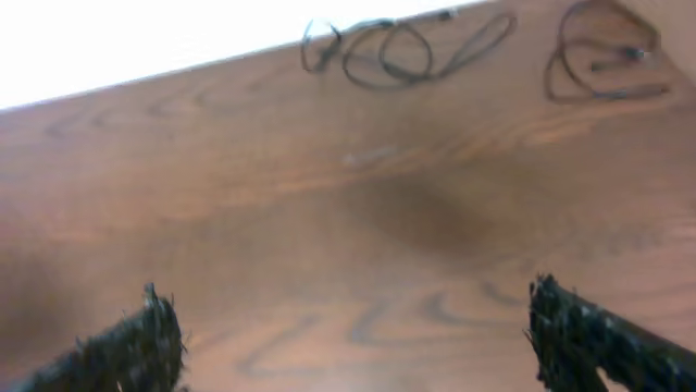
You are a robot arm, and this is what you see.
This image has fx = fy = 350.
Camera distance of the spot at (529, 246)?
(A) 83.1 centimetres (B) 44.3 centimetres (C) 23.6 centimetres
(B)
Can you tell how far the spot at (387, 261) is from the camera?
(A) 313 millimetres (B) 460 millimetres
(B)
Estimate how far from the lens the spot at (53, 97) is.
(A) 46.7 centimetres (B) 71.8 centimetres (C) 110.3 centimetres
(B)
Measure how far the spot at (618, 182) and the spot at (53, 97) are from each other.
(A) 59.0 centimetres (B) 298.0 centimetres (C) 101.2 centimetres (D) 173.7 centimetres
(C)
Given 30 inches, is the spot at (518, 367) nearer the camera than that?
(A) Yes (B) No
(A)
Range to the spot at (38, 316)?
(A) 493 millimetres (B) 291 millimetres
(A)
